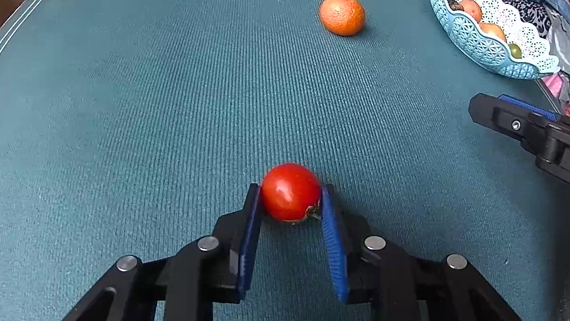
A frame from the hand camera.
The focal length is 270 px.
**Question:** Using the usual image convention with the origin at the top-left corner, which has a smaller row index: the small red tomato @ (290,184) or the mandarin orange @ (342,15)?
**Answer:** the mandarin orange

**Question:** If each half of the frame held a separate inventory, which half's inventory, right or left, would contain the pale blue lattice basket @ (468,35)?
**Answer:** right

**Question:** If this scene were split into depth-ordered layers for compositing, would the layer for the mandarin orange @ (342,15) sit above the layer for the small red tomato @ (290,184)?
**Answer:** no

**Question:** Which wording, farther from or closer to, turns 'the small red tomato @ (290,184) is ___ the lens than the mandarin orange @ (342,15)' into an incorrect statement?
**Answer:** farther from

